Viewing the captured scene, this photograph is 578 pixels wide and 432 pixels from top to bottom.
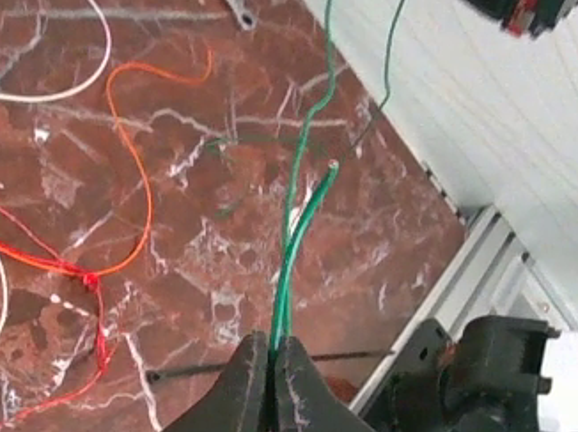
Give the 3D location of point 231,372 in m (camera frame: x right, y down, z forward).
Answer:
(-0.010, 0.027, 0.117)

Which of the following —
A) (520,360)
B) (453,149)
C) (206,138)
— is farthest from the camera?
(453,149)

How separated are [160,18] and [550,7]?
377 mm

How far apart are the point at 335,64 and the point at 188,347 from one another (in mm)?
361

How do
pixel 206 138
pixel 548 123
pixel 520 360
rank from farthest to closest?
pixel 548 123
pixel 206 138
pixel 520 360

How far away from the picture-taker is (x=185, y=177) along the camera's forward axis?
21.68 inches

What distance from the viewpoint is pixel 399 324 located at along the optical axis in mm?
640

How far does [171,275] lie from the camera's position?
50.8cm

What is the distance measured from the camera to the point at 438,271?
27.67 inches

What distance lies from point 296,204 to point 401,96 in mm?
242

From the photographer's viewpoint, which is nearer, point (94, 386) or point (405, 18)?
point (94, 386)

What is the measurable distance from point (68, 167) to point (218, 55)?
0.197 metres

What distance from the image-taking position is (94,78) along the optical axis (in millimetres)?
530

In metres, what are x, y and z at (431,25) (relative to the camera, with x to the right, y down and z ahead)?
(0.149, -0.199, 0.744)

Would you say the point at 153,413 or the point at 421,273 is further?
the point at 421,273

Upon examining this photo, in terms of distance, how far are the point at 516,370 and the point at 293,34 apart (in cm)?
39.3

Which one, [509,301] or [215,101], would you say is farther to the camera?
[509,301]

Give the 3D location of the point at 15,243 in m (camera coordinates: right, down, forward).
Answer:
(-0.178, 0.018, 0.445)

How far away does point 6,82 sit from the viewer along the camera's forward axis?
485 millimetres

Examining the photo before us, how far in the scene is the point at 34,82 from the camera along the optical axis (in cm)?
49.9

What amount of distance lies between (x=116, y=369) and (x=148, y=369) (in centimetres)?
2.3

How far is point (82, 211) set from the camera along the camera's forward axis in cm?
48.4

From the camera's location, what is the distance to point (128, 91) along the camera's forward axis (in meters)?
0.549
